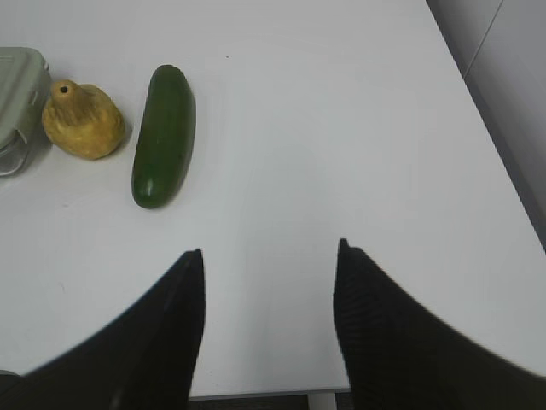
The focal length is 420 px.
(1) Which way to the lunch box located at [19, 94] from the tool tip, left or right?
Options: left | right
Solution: left
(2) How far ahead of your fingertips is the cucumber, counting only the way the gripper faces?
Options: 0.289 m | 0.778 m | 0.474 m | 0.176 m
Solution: 0.289 m
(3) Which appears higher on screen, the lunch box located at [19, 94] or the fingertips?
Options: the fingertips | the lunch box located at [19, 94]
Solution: the lunch box located at [19, 94]
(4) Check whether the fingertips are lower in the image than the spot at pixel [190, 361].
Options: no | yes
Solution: no
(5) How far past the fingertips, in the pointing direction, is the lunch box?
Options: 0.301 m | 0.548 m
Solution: 0.301 m
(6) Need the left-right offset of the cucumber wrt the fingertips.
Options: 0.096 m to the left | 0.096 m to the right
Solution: 0.096 m to the left
